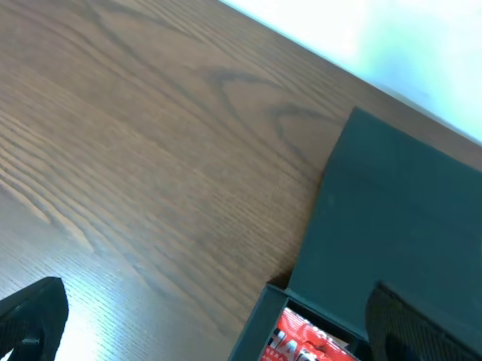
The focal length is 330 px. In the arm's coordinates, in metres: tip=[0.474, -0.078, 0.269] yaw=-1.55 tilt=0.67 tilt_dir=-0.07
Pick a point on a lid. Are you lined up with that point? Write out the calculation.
Lid: pixel (403, 221)
Going straight down, the gripper lands at: (196, 262)
Offset right in the picture: about 0.232 m
Offset up in the picture: about 0.047 m
Picture right, in the arm's axes = (cos(yaw), sin(yaw)) = (cos(-1.55), sin(-1.55)) = (0.021, -1.000)
Picture up, in the arm's axes = (-sin(yaw), cos(yaw)) = (1.000, 0.021)
Move = offset right * picture right + offset up * picture up = 0.232 * (0.021, -1.000) + 0.047 * (1.000, 0.021) = (0.052, -0.231) m
New position = tip + move = (0.474, -0.078) + (0.052, -0.231) = (0.526, -0.309) m
Length of the move = sqrt(0.052^2 + (-0.231)^2) = 0.237 m
Lined up (within 0.02 m)? 0.237 >= 0.02, so no
